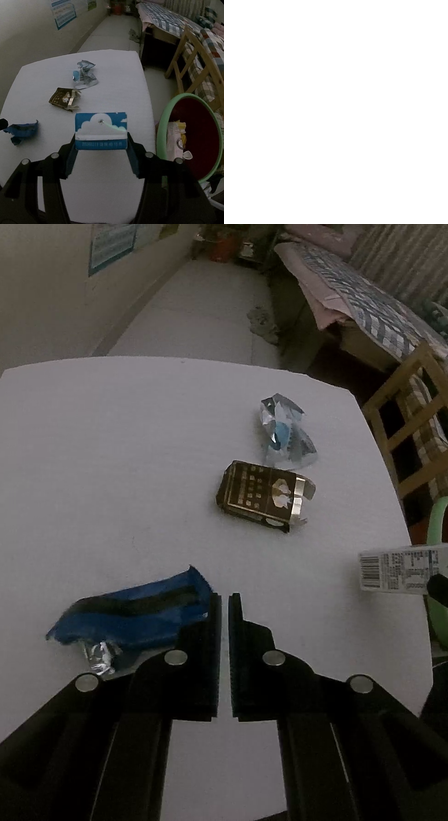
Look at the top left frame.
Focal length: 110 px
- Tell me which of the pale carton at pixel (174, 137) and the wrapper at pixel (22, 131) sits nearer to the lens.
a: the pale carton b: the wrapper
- b
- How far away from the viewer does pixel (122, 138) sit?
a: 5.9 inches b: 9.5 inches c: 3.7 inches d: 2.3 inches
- c
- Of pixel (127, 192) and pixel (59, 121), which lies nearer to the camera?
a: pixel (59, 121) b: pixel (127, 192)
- b
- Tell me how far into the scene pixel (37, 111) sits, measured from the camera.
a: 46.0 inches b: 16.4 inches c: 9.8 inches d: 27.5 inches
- c
